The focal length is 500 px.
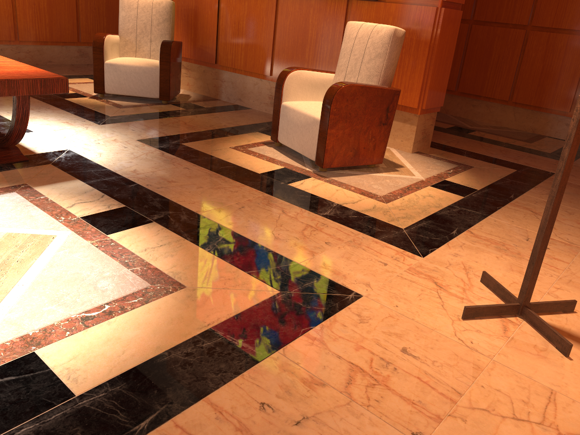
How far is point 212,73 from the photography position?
17.9ft

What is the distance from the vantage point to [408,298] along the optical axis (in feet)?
6.38

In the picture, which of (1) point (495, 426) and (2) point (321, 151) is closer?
(1) point (495, 426)

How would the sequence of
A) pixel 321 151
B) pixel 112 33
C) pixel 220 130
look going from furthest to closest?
pixel 112 33, pixel 220 130, pixel 321 151

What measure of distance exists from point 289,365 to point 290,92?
2.52m

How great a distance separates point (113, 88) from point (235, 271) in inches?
137

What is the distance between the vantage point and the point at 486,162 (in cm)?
406

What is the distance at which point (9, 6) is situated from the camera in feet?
19.7

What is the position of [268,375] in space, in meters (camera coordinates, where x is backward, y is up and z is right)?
(-1.46, -0.52, -0.06)

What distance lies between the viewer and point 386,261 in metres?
2.22

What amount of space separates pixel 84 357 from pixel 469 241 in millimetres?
1867

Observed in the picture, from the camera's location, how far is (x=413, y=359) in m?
1.60

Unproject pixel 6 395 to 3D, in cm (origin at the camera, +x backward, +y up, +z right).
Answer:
(-129, -51, -73)

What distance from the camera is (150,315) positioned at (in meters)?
1.68

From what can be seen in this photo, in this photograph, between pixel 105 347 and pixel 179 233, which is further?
pixel 179 233

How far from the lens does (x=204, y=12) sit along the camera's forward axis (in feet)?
17.4

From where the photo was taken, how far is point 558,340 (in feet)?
5.66

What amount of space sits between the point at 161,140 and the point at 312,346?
2506mm

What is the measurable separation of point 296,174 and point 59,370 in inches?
82.1

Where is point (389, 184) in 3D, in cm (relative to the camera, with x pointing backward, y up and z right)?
(-327, 9, 65)

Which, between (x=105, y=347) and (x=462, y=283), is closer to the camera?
(x=105, y=347)

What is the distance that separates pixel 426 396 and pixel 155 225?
1.42m

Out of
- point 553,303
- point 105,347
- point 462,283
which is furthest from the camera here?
point 462,283
